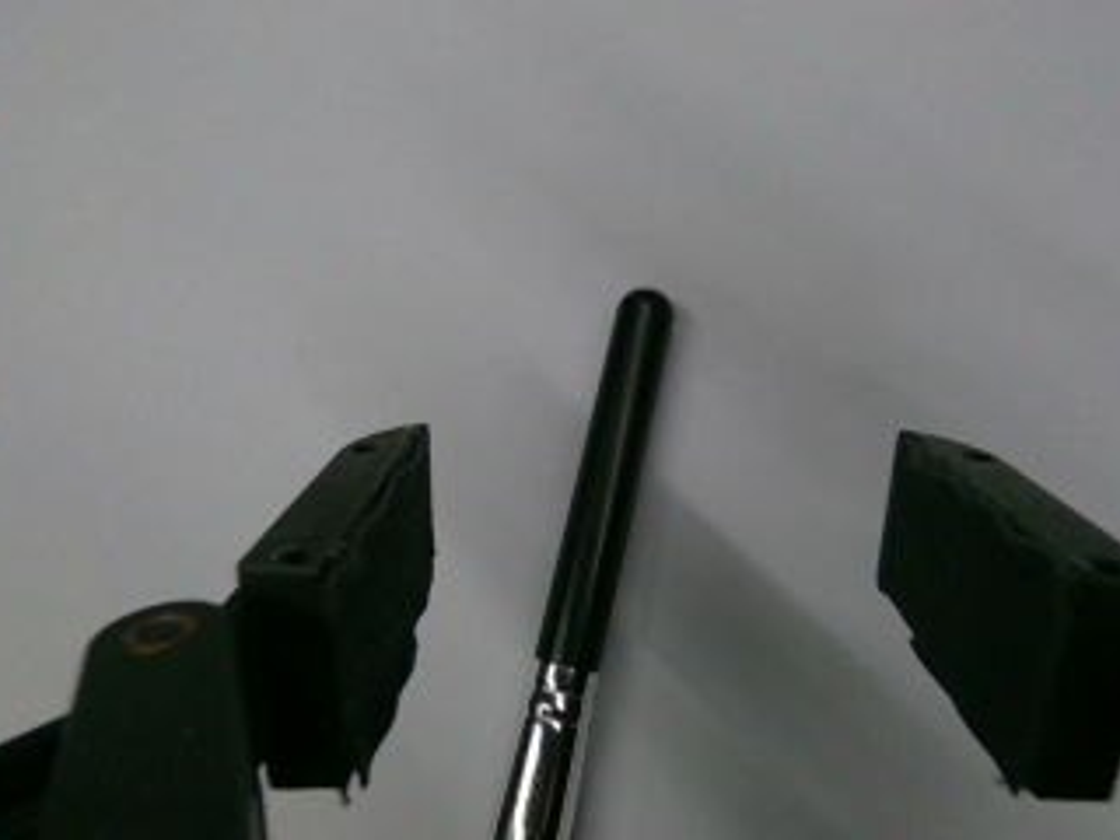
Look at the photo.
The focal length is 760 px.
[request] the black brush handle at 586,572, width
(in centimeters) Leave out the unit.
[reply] 1.1
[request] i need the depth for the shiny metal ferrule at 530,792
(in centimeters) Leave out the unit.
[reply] 13.1
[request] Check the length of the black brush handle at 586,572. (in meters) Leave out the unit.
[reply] 0.073
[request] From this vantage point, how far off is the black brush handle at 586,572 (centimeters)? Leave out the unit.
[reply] 13.9
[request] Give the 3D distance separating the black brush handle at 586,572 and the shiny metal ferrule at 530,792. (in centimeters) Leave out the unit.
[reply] 3.9
